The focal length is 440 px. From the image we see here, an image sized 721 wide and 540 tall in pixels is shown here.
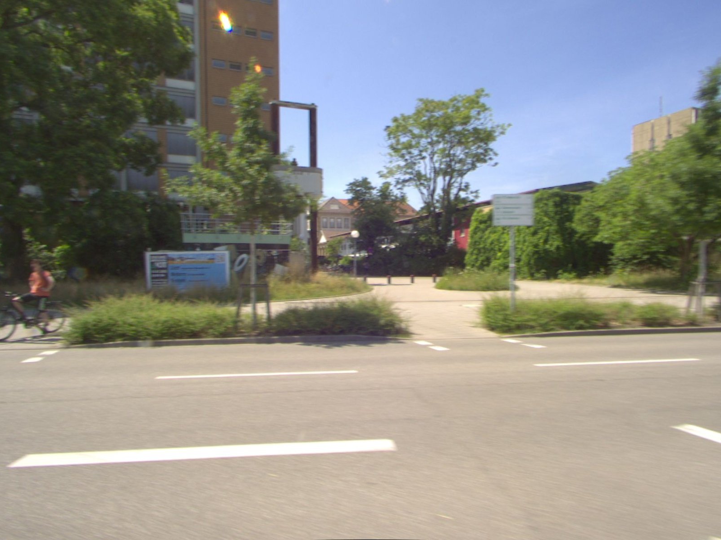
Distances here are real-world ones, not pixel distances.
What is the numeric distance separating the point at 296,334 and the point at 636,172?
725 inches

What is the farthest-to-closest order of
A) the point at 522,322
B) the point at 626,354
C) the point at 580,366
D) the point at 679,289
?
1. the point at 679,289
2. the point at 522,322
3. the point at 626,354
4. the point at 580,366

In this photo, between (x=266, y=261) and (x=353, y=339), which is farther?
(x=266, y=261)

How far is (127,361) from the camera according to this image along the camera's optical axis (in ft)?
26.2

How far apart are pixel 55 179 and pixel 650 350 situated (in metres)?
21.4

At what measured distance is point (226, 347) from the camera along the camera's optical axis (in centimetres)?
931

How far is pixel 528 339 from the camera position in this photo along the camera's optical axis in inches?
408

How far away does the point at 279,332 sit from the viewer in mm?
10263

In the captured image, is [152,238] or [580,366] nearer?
[580,366]

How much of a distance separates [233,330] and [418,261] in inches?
1353

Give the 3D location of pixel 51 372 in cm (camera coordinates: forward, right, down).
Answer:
(712, -494, 158)

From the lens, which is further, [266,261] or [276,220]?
[266,261]

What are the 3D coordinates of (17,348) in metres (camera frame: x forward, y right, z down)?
(9.53, -7.32, 1.61)

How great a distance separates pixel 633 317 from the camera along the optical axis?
11.8 metres

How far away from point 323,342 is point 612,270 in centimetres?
2860

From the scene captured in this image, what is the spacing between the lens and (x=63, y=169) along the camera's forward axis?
61.4 ft

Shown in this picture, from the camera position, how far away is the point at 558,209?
29510 mm

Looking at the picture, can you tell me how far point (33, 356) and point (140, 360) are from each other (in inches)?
93.5

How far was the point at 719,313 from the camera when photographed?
41.8 feet

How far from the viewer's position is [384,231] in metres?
52.4

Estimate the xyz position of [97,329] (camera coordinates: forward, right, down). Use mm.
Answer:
(9827, -5808, 1254)

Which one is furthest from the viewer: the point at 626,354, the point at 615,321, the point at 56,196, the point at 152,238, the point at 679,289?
the point at 152,238

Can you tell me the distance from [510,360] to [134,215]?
1947 centimetres
